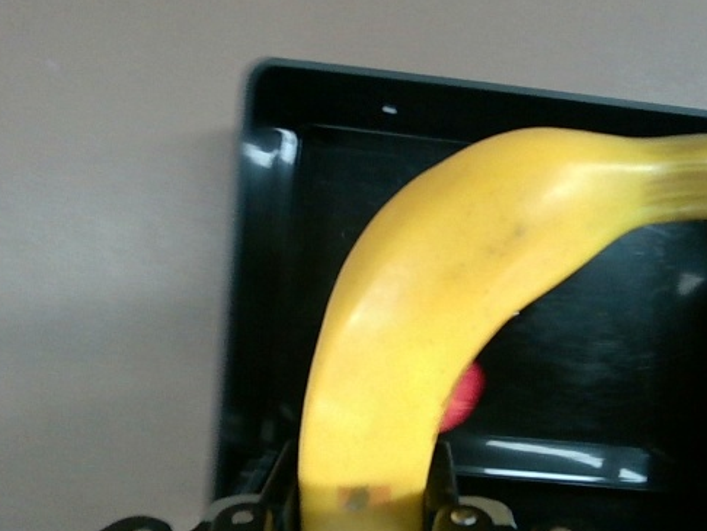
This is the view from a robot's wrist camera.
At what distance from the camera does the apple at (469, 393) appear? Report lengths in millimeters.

302 millimeters.

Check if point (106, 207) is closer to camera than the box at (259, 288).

Nope.

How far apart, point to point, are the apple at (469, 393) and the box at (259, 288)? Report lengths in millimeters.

131 millimeters.

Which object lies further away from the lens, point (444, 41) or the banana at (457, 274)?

Point (444, 41).

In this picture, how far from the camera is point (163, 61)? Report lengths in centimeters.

37 centimeters.

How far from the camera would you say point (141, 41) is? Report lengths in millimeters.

372 millimeters.

